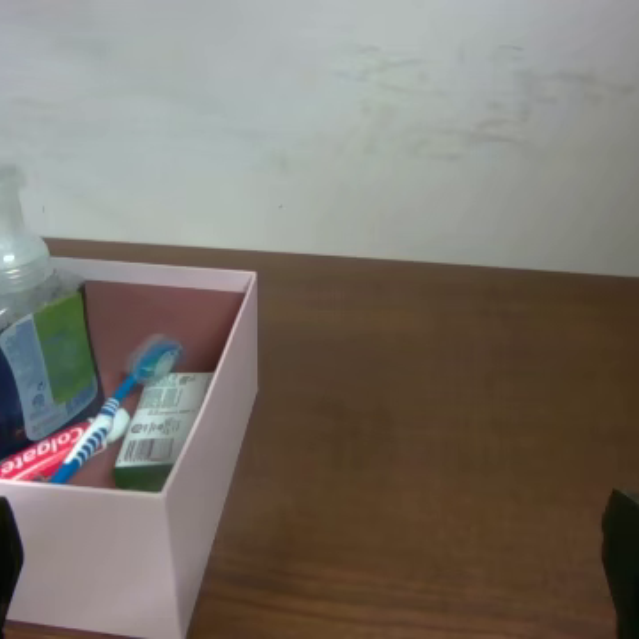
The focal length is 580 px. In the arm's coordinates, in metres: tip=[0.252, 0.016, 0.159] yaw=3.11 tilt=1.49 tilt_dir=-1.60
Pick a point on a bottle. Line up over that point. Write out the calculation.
Bottle: pixel (13, 320)
Spot straight below the gripper: below the image
Error right in the image: about -0.147 m
Error up in the image: about 0.195 m
Image right, in the arm's axes = (cos(yaw), sin(yaw)) = (cos(3.11), sin(3.11)) = (-1.000, 0.032)
Image up, in the arm's axes = (-sin(yaw), cos(yaw)) = (-0.032, -1.000)
Move = error right * image right + error up * image up = -0.147 * (-1.000, 0.032) + 0.195 * (-0.032, -1.000) = (0.141, -0.200) m
New position = tip + move = (0.252, 0.016) + (0.141, -0.200) = (0.393, -0.184) m
Distance to move = sqrt(0.141^2 + (-0.200)^2) = 0.245 m
Lined up to begin with (within 0.02 m)? 0.245 >= 0.02, so no
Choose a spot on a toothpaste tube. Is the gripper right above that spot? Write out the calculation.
Toothpaste tube: pixel (34, 464)
Spot straight below the gripper: below the image
Error right in the image: about -0.143 m
Error up in the image: about 0.173 m
Image right, in the arm's axes = (cos(yaw), sin(yaw)) = (cos(3.11), sin(3.11)) = (-1.000, 0.032)
Image up, in the arm's axes = (-sin(yaw), cos(yaw)) = (-0.032, -1.000)
Move = error right * image right + error up * image up = -0.143 * (-1.000, 0.032) + 0.173 * (-0.032, -1.000) = (0.137, -0.178) m
New position = tip + move = (0.252, 0.016) + (0.137, -0.178) = (0.389, -0.162) m
Distance to move = sqrt(0.137^2 + (-0.178)^2) = 0.225 m
Lined up (within 0.02 m)? 0.225 >= 0.02, so no
